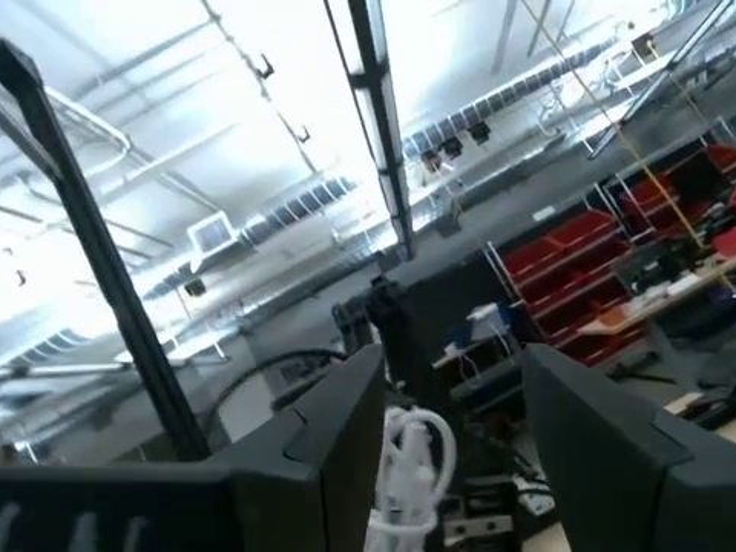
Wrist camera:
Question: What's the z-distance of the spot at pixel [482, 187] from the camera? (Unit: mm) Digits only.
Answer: 4405

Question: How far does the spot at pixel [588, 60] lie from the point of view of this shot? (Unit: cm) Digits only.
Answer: 380.6

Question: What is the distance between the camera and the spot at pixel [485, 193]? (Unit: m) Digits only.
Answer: 4.442

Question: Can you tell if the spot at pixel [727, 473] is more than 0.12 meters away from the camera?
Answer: Nope.

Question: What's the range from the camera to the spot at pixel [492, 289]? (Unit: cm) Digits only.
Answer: 388.5

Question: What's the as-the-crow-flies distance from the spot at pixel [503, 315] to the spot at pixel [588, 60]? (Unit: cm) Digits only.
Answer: 213.2

